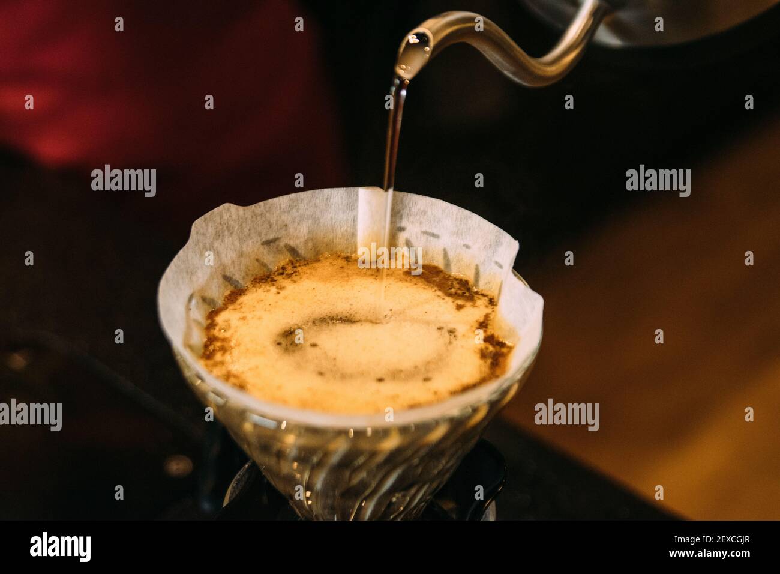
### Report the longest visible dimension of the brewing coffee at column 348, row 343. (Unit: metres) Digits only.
0.092

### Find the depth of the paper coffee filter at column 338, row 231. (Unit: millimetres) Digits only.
360

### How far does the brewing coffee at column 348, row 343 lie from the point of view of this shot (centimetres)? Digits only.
31.8

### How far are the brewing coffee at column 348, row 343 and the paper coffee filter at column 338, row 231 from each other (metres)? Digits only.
0.055

